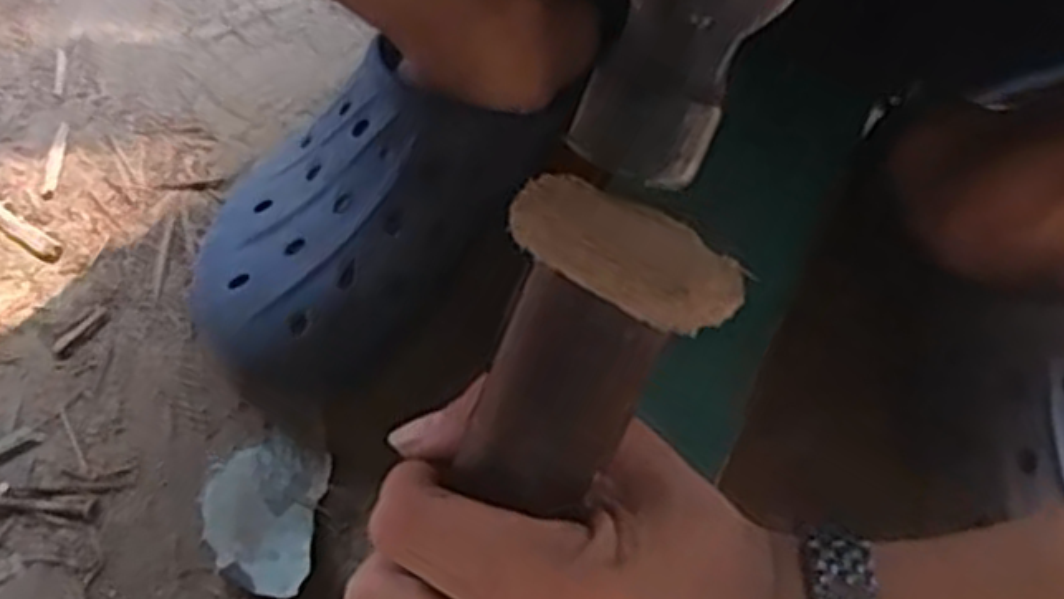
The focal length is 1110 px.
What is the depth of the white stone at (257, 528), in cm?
47.6
